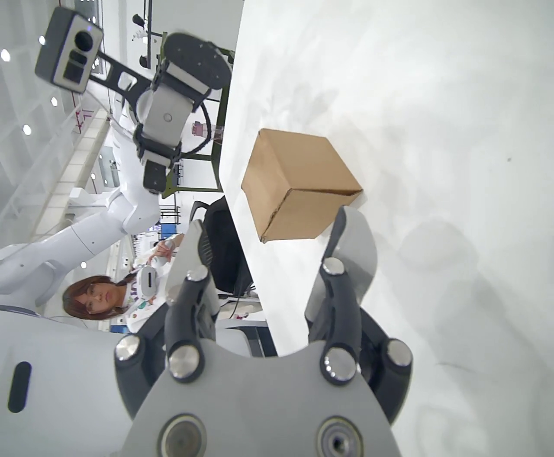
Hey, how wide's the cardboard at x=297, y=183?
=> 11.0 cm
From this vantage point, how far off is the cardboard at x=297, y=183?
=> 16.5 cm
